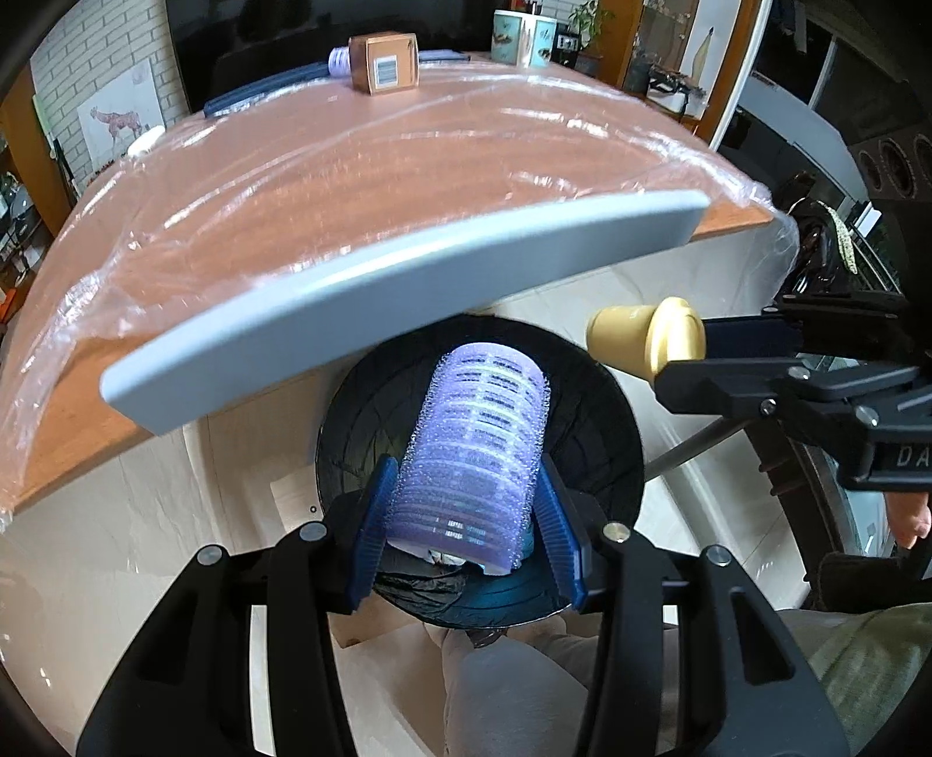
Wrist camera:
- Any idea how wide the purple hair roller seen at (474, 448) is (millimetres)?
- My estimate is 40 millimetres.
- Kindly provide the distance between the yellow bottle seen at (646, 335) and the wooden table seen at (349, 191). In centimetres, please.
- Close to 14.7 centimetres.
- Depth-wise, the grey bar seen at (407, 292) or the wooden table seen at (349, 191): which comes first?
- Looks like the grey bar.
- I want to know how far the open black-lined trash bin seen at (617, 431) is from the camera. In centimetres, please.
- It's roughly 26.5 centimetres from the lens.
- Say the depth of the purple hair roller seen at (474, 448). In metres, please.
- Looks like 0.099 metres.
